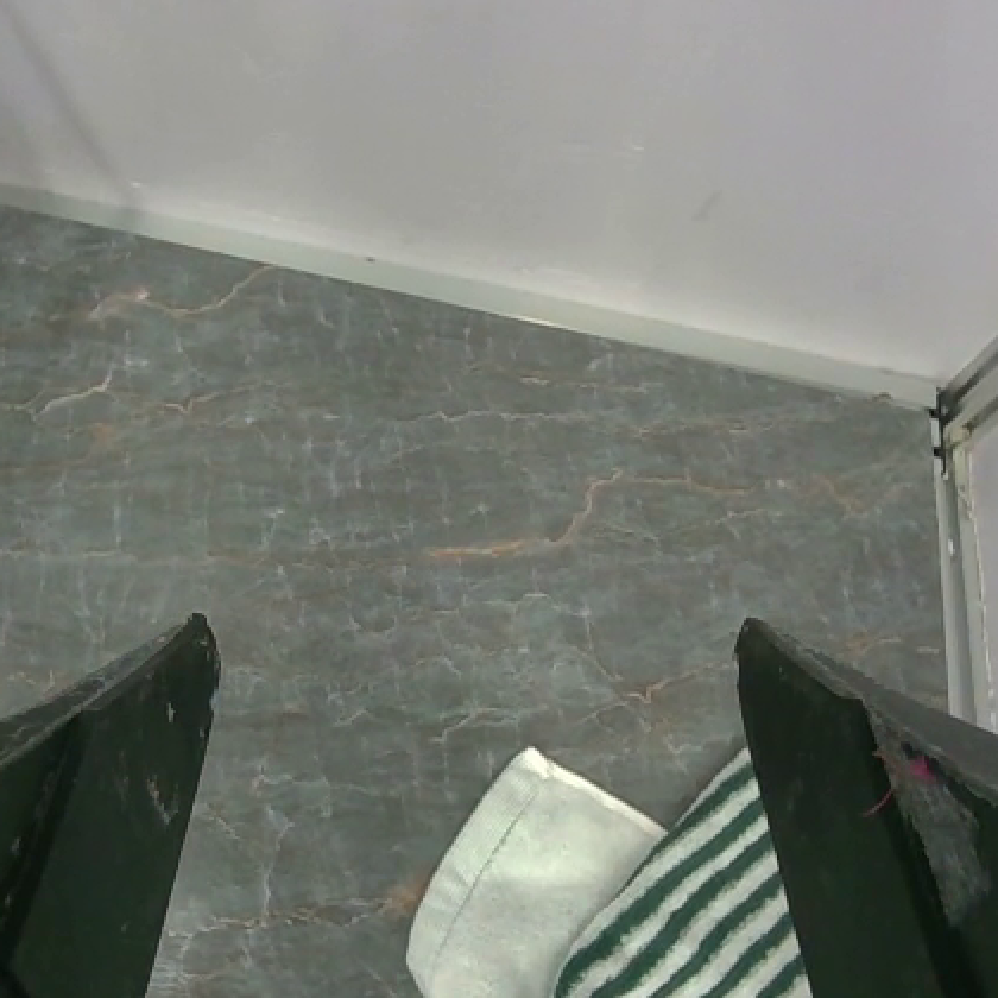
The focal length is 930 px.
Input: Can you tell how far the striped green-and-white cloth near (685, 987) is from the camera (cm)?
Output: roughly 39.7 centimeters
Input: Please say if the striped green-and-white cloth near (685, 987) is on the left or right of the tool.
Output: right
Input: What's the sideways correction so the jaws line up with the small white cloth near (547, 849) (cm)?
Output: 3.0 centimeters to the right
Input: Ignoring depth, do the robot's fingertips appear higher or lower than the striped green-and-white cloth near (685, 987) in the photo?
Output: higher
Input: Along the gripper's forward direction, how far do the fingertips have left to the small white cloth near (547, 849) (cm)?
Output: roughly 7.9 centimeters
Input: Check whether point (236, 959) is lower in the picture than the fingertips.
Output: yes
